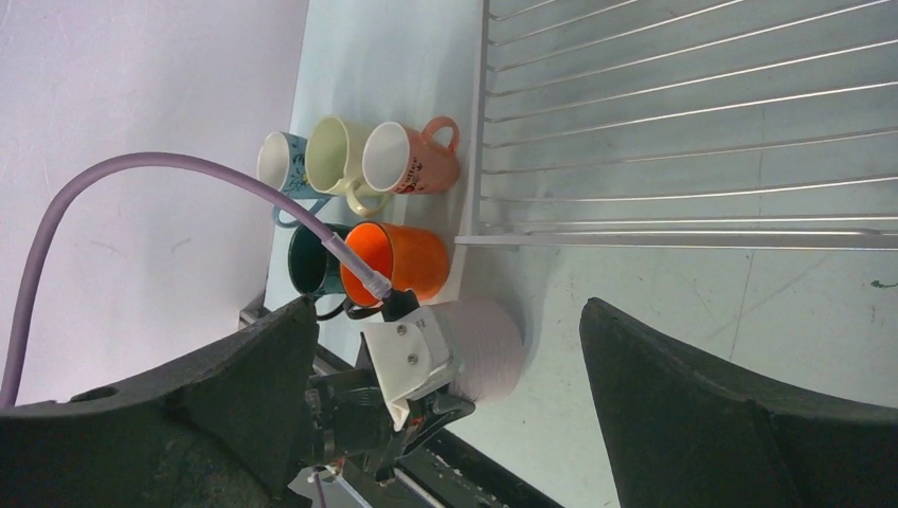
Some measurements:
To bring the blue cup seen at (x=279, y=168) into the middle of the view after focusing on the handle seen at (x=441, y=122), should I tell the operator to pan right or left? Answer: left
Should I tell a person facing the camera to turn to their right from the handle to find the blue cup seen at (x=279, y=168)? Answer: yes
